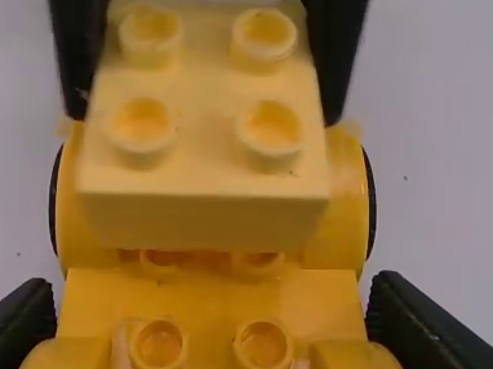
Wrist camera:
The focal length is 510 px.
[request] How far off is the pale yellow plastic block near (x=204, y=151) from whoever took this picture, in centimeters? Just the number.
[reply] 7.1
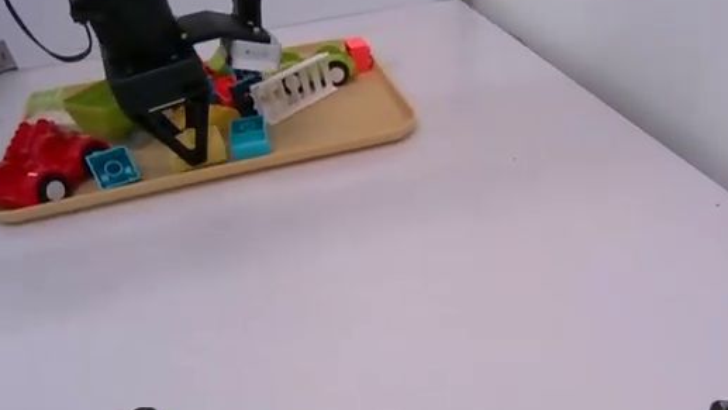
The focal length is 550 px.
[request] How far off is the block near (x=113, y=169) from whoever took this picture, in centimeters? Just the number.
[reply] 47.0
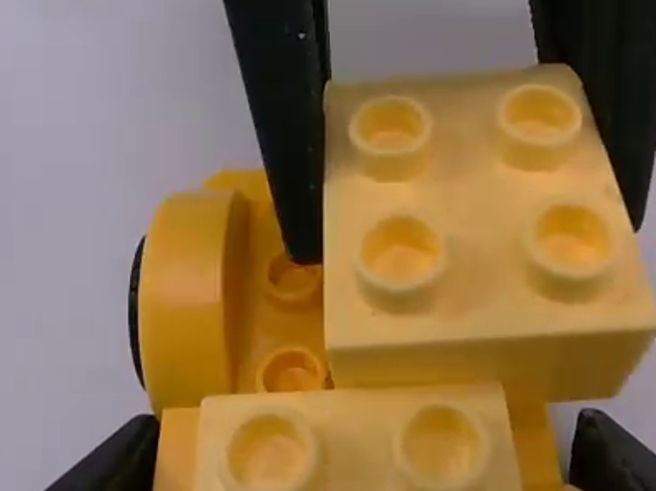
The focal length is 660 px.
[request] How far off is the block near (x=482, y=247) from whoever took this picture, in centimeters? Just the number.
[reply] 7.0
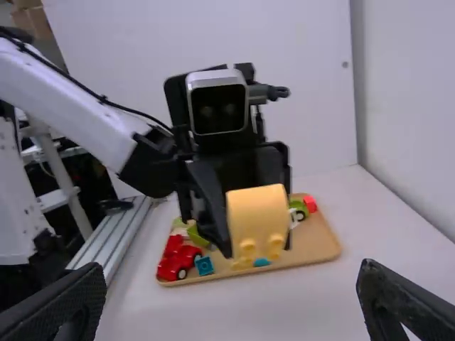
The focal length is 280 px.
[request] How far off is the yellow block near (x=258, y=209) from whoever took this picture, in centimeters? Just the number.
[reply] 14.9
